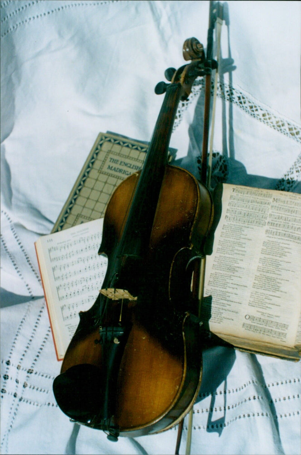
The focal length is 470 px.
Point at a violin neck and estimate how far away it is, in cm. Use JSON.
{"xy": [150, 179], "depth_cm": 68.8}
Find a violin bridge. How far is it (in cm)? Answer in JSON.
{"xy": [117, 293], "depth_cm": 62.2}
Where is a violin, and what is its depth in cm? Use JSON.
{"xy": [146, 291], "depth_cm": 63.2}
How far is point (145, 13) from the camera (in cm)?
87.1
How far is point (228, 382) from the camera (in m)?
0.73
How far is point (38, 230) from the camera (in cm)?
87.2
